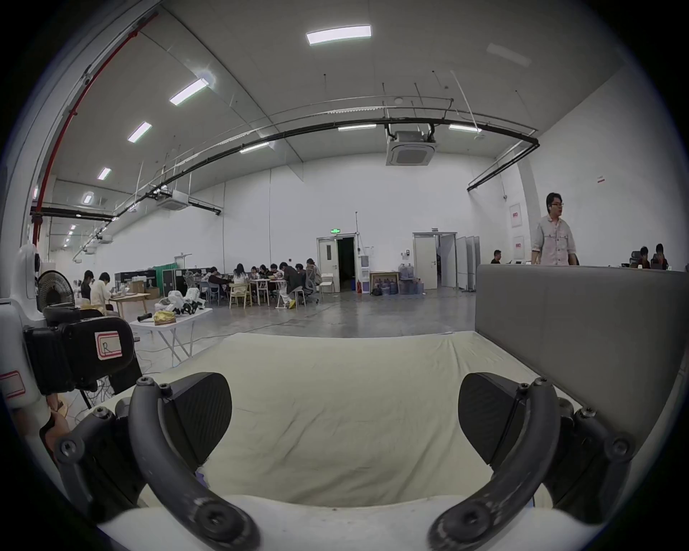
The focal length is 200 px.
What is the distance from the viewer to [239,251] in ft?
25.499

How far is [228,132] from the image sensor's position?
14.336ft

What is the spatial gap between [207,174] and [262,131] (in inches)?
175.65

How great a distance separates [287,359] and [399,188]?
713.6 centimetres

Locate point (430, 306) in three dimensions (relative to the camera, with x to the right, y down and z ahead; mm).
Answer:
(2097, 744, 4644)

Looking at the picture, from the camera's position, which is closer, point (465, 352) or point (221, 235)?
point (465, 352)

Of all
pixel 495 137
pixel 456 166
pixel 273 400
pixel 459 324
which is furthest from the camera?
pixel 456 166

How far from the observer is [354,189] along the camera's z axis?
704.0cm

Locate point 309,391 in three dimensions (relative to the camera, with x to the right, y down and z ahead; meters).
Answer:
(-0.154, 0.511, 0.797)

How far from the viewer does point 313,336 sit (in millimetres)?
2997

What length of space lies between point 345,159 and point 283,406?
803.4cm

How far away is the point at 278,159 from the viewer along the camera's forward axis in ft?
22.304

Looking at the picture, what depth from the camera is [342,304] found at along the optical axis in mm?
5431

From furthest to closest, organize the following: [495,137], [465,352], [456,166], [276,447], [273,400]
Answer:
1. [456,166]
2. [495,137]
3. [465,352]
4. [273,400]
5. [276,447]

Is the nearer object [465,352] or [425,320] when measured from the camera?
[465,352]

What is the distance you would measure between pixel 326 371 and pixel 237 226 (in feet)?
27.778

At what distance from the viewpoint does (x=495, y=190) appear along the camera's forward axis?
6137 mm

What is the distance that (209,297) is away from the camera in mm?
5466

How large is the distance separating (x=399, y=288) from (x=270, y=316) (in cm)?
408.7

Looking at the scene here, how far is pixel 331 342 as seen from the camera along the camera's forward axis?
1413 millimetres

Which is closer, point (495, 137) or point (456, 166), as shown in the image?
point (495, 137)

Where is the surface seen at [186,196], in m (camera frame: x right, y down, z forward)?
(-4.956, -2.488, 4.840)

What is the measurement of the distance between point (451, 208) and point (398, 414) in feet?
24.922
